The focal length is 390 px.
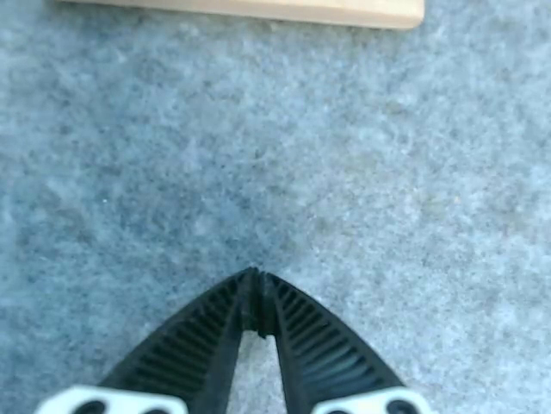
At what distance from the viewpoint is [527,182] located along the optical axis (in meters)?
0.137

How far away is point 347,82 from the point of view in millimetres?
130

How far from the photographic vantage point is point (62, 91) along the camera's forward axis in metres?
0.120

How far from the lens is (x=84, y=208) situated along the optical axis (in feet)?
0.393

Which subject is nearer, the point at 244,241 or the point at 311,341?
the point at 311,341

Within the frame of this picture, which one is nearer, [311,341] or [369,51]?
[311,341]

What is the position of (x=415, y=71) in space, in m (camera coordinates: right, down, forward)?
(0.044, -0.047, 0.133)

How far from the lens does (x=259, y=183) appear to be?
126 millimetres

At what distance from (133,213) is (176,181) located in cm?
1.7

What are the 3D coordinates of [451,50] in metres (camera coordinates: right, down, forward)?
(0.057, -0.054, 0.135)

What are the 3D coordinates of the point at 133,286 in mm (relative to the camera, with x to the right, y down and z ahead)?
(-47, 25, 122)

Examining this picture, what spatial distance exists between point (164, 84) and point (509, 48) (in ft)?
0.392

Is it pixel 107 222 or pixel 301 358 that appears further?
pixel 107 222

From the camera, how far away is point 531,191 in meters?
0.137

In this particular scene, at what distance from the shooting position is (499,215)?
13.6 cm

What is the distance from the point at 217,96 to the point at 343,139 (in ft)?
0.143

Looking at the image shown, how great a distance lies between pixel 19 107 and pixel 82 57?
0.95 inches

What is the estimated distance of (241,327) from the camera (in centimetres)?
10.9

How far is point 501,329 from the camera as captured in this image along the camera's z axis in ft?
0.447

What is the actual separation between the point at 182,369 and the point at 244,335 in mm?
40

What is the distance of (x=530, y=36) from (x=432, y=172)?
62 mm
